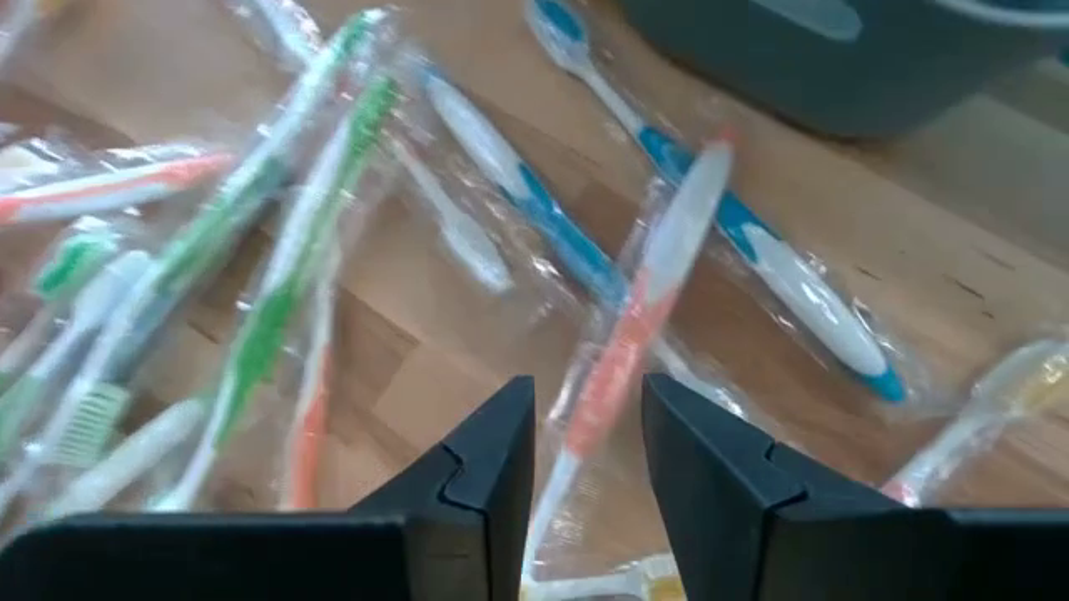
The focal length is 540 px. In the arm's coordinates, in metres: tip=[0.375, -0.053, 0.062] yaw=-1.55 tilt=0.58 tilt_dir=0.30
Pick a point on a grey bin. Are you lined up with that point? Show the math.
Grey bin: at (856, 67)
Where the gripper would land: (613, 399)
Error right in the picture ≈ 0.068 m
Error up in the picture ≈ 0.087 m
Picture right, in the arm's axes = (cos(yaw), sin(yaw)) = (cos(-1.55), sin(-1.55)) = (0.021, -1.000)
Picture up, in the arm's axes = (-sin(yaw), cos(yaw)) = (1.000, 0.021)
Move = error right × picture right + error up × picture up = 0.068 × (0.021, -1.000) + 0.087 × (1.000, 0.021) = (0.088, -0.066) m
Target = tip + move = (0.375, -0.053) + (0.088, -0.066) = (0.463, -0.119) m
Length of the move = √(0.088² + (-0.066)²) = 0.110 m
Lined up (within 0.02 m)? 0.110 ≥ 0.02, so no
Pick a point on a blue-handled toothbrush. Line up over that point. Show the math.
Blue-handled toothbrush: at (774, 259)
Where the gripper would land: (613, 399)
Error right in the picture ≈ 0.051 m
Error up in the picture ≈ 0.044 m
Picture right, in the arm's axes = (cos(yaw), sin(yaw)) = (cos(-1.55), sin(-1.55)) = (0.021, -1.000)
Picture up, in the arm's axes = (-sin(yaw), cos(yaw)) = (1.000, 0.021)
Move = error right × picture right + error up × picture up = 0.051 × (0.021, -1.000) + 0.044 × (1.000, 0.021) = (0.045, -0.050) m
Target = tip + move = (0.375, -0.053) + (0.045, -0.050) = (0.420, -0.103) m
Length of the move = √(0.045² + (-0.050)²) = 0.067 m
Lined up before moving (within 0.02 m)? 0.067 ≥ 0.02, so no
